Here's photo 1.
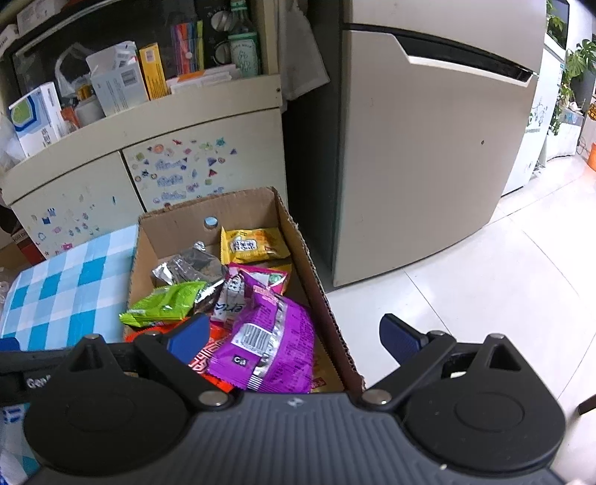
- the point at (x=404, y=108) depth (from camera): 36.2 cm
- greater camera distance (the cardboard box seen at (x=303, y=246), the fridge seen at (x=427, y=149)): the fridge
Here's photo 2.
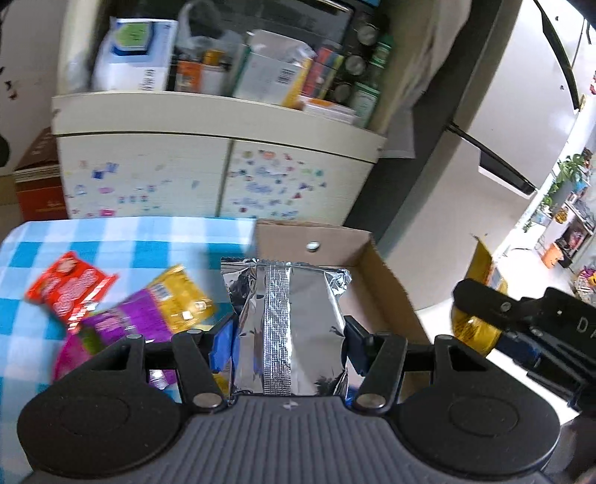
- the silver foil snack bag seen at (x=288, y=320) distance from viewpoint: 11.5 cm
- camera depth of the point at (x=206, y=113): 32.7 cm
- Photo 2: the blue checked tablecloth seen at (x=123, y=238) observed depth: 35.9 cm
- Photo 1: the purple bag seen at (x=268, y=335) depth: 20.8 cm
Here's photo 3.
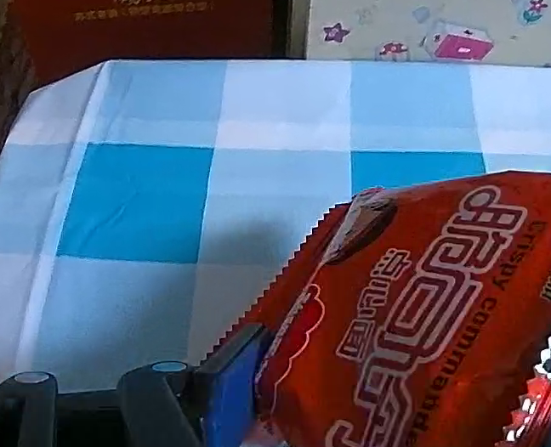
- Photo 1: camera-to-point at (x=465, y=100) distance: 37.7 cm
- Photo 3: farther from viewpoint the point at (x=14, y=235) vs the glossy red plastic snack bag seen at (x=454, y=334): the point at (x=14, y=235)
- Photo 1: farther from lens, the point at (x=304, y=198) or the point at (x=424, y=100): the point at (x=304, y=198)
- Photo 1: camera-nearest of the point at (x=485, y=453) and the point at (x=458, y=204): the point at (x=485, y=453)
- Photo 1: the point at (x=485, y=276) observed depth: 67.0 cm
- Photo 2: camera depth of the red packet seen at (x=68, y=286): 24.3 cm
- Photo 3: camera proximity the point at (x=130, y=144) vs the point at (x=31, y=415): the point at (x=31, y=415)
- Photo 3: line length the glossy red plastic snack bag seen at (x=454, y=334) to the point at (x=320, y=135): 15.9 cm
